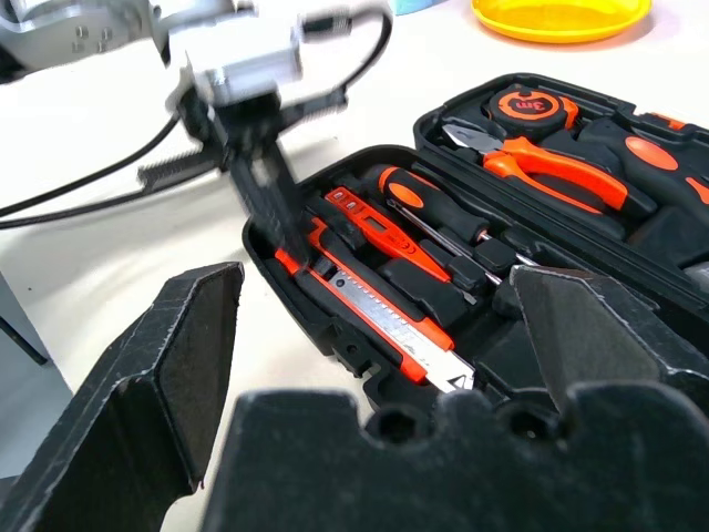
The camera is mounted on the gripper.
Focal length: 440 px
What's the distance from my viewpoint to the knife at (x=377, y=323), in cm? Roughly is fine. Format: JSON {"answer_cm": 22}
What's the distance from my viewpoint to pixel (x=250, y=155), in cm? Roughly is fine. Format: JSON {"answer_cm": 23}
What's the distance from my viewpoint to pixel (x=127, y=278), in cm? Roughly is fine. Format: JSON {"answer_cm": 28}
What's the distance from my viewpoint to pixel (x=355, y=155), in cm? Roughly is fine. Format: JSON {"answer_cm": 30}
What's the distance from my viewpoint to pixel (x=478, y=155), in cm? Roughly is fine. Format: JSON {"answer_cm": 29}
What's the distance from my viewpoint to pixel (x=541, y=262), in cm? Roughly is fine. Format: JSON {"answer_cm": 24}
